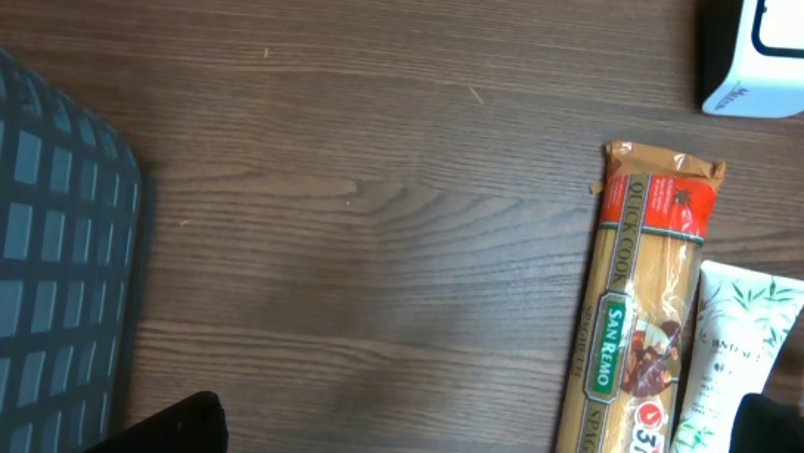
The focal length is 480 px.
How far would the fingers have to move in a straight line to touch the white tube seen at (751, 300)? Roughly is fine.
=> 13 inches.
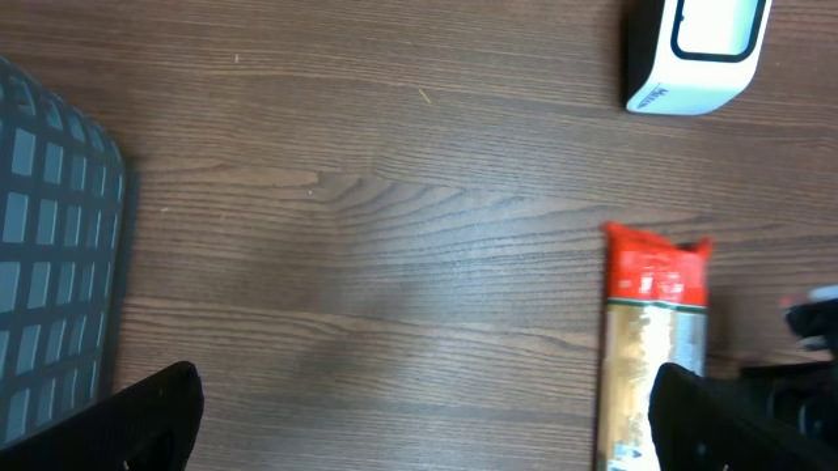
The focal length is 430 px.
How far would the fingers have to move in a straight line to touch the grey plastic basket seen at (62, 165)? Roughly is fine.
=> 12 inches.
